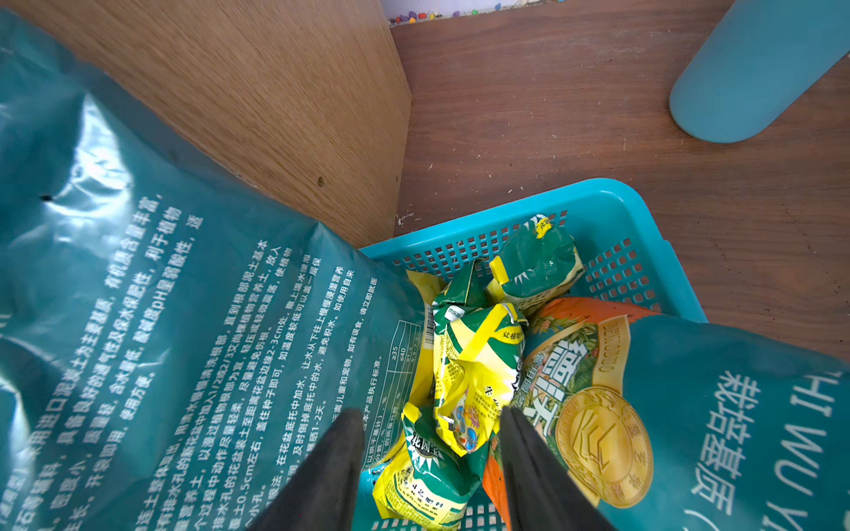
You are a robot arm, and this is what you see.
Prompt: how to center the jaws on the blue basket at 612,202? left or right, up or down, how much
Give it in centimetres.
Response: right by 15.3 cm, then up by 1.7 cm

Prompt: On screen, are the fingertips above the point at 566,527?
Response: yes

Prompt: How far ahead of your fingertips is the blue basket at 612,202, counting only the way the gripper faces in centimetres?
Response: 18.1 cm

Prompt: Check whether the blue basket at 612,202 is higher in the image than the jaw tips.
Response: yes

